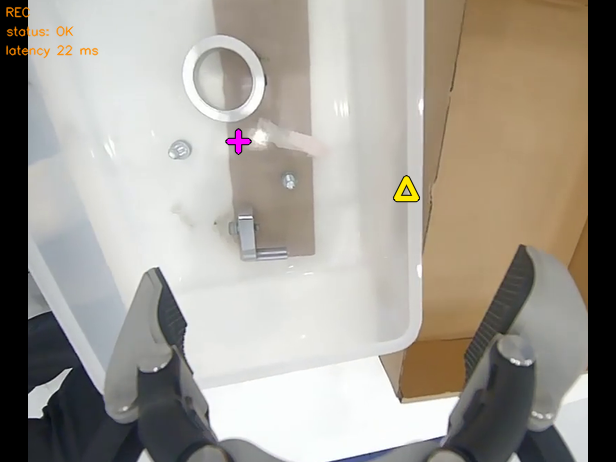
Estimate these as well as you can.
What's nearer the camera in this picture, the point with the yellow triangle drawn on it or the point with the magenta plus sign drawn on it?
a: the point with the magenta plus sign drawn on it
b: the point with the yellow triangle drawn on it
b
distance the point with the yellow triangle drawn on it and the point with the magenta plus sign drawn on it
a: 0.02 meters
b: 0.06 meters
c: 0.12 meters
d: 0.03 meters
c
